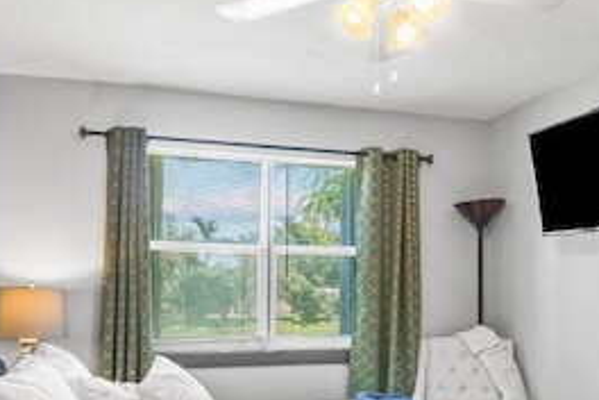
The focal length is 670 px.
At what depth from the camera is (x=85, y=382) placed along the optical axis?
7.44 ft

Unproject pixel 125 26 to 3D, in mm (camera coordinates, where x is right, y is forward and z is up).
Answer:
(-807, 3394, 788)

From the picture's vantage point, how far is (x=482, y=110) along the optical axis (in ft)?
15.4

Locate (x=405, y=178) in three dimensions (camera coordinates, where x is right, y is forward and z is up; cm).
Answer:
(72, 458, 13)

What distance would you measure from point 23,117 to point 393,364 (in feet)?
8.91

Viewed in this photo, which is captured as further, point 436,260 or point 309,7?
point 436,260

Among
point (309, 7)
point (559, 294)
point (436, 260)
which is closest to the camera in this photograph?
point (309, 7)

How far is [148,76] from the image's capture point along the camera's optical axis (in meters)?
4.10

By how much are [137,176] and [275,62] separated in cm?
107

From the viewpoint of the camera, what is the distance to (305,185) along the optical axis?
4.62 metres

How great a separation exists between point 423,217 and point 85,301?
2.29m

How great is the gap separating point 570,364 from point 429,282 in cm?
115

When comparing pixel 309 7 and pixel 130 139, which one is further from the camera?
pixel 130 139

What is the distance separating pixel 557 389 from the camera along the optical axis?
3.90 metres

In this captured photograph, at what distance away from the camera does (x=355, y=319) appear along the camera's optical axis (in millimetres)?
4412

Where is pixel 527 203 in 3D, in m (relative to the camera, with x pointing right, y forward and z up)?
(1.50, 4.36, -0.04)

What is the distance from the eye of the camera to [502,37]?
3.46 m

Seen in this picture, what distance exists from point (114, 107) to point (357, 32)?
2359 millimetres

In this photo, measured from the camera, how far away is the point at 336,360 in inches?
174

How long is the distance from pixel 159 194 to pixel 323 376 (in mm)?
1580

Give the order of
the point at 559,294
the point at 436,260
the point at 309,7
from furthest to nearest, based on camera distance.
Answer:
the point at 436,260, the point at 559,294, the point at 309,7

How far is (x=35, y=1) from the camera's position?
3.16 m
